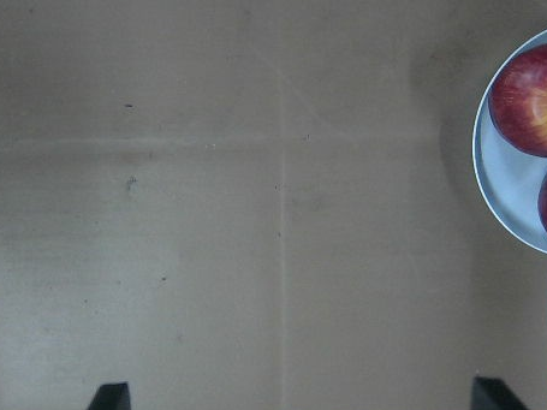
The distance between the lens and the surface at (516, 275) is 468 mm.
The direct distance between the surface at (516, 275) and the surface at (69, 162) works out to 375 mm.
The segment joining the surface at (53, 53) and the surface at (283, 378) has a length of 321 mm.
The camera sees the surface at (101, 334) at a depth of 459 mm.
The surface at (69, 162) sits 437 mm from the camera.
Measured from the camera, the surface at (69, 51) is 424 mm away.
